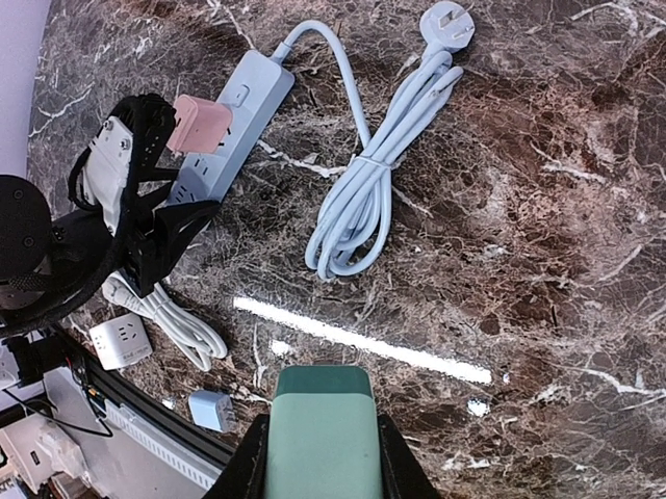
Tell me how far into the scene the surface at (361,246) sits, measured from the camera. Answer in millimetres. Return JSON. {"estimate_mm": 270}
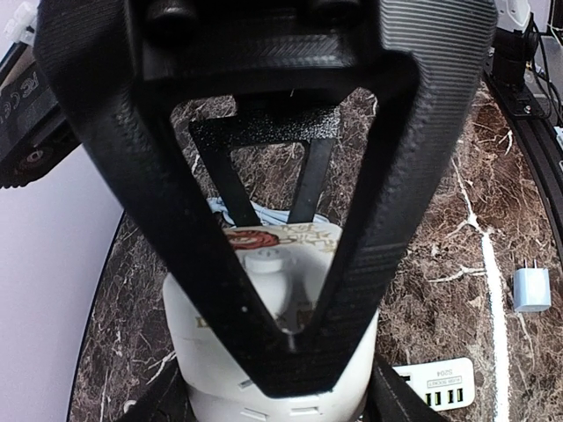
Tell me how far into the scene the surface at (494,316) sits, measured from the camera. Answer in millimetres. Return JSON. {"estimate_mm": 252}
